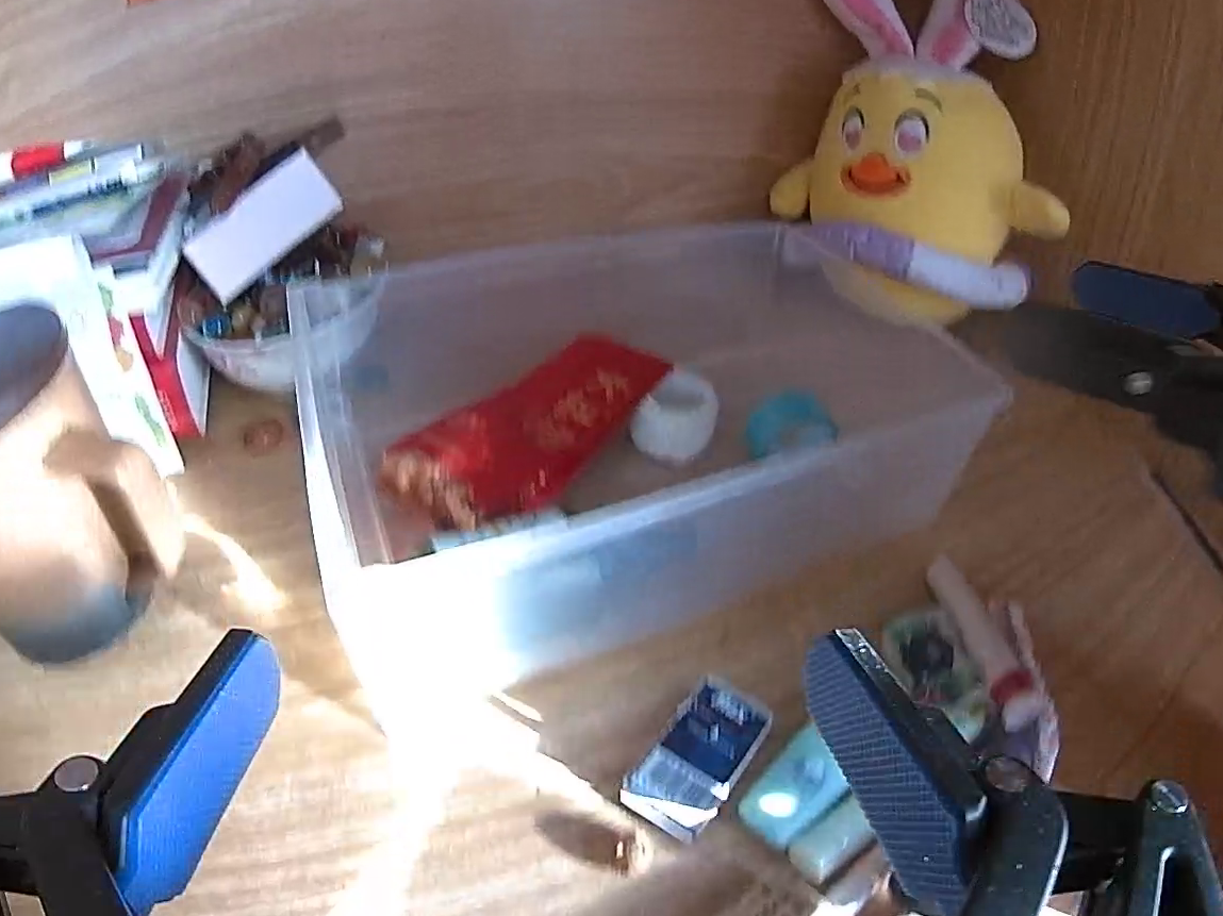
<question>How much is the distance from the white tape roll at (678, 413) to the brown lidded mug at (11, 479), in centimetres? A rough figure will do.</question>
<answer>25</answer>
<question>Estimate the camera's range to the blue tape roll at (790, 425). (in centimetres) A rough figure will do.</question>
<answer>26</answer>
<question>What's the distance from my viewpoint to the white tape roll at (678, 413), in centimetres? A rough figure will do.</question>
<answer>27</answer>
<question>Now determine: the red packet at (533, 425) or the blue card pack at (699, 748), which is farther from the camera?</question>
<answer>red packet</answer>
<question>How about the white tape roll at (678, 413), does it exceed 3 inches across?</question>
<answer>no</answer>
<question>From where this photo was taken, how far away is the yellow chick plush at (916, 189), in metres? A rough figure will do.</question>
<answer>0.31</answer>
